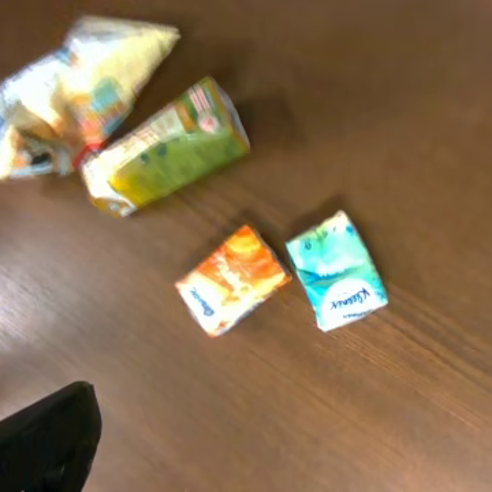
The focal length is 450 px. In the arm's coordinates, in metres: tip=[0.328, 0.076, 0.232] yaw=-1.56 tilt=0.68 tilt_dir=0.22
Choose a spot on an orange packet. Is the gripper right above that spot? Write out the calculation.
Orange packet: at (231, 282)
Spot straight below the gripper: (368, 365)
Gap right in the image ≈ -0.098 m
Gap up in the image ≈ 0.060 m
Image right, in the arm's axes = (cos(yaw), sin(yaw)) = (cos(-1.56), sin(-1.56)) = (0.011, -1.000)
Image up, in the arm's axes = (-sin(yaw), cos(yaw)) = (1.000, 0.011)
Move = gap right * image right + gap up * image up = -0.098 * (0.011, -1.000) + 0.060 * (1.000, 0.011) = (0.059, 0.099) m
New position = tip + move = (0.328, 0.076) + (0.059, 0.099) = (0.387, 0.175) m
Distance to move = sqrt(0.059^2 + 0.099^2) = 0.115 m
Lined up (within 0.02 m)? 0.115 >= 0.02, so no
